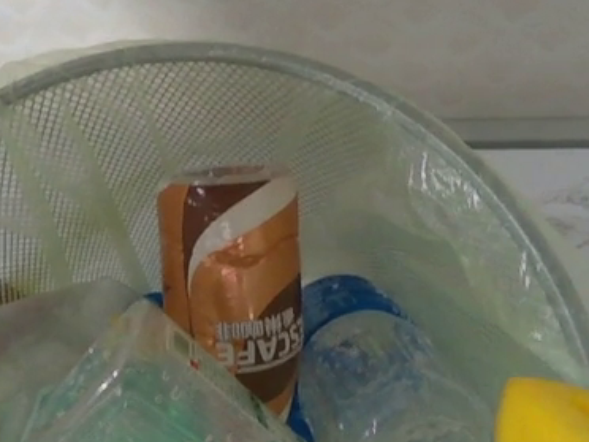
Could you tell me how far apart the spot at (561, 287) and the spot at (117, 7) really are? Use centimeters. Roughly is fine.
around 36 centimeters
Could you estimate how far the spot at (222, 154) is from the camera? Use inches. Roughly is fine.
around 11 inches
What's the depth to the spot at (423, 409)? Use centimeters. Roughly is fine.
around 24 centimeters
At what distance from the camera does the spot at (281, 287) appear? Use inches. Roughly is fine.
around 10 inches
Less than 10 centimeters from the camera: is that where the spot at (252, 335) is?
no
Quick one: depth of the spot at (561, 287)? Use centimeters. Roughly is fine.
around 18 centimeters
